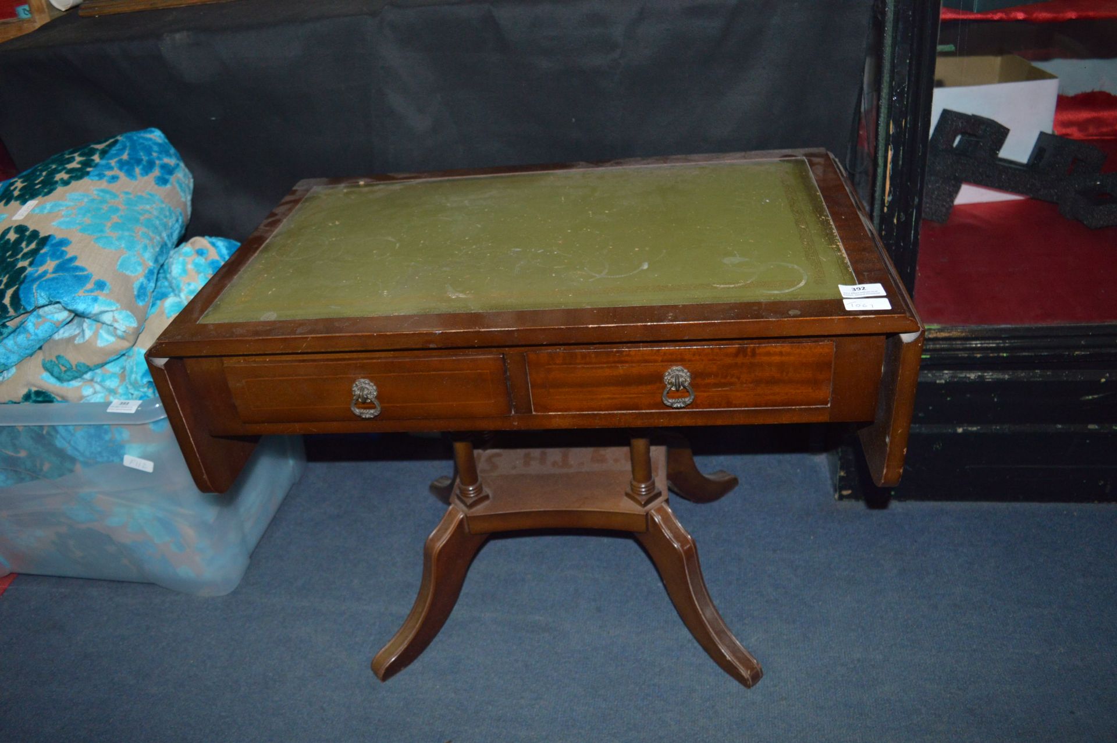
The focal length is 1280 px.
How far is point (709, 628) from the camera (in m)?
1.635
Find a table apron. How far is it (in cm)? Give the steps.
Position in the image: (543, 386)
Edges: (196, 397), (878, 380)
Apparent span = sqrt((878 - 196)^2 + (397 - 380)^2) = 682 px
Real span ≈ 72.9 cm
Depth = focal length * real span / apparent span = 1280 * 72.9 / 682 = 136.8 cm
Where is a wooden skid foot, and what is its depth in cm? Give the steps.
Position in the image: (694, 594)
Edges: (649, 514), (747, 686)
Apparent span = sqrt((747 - 649)^2 + (686 - 514)^2) = 198 px
Real span ≈ 25.3 cm
Depth = focal length * real span / apparent span = 1280 * 25.3 / 198 = 163.6 cm
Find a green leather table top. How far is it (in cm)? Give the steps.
Position in the image: (545, 244)
Edges: (241, 270), (831, 226)
Apparent span = sqrt((831 - 241)^2 + (270 - 226)^2) = 592 px
Real span ≈ 67.8 cm
Depth = focal length * real span / apparent span = 1280 * 67.8 / 592 = 146.6 cm
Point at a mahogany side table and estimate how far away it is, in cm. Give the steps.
Position in the image: (555, 340)
Edges: (153, 362), (918, 323)
Apparent span = sqrt((918 - 153)^2 + (362 - 323)^2) = 766 px
Real span ≈ 83.9 cm
Depth = focal length * real span / apparent span = 1280 * 83.9 / 766 = 140.2 cm
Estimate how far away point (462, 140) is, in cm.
176.7
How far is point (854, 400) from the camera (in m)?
1.349
